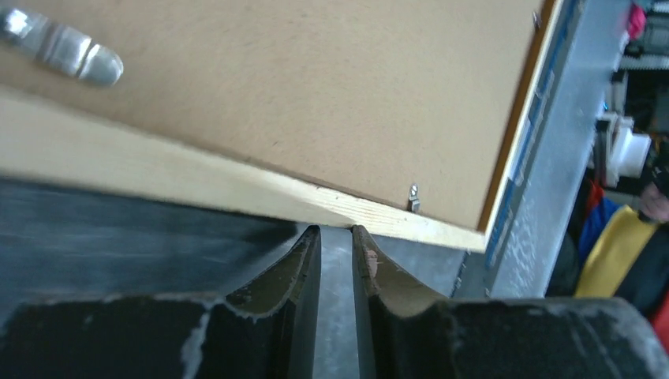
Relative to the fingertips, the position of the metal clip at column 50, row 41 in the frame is higher.
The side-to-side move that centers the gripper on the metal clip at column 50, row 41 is 6.4 cm left.
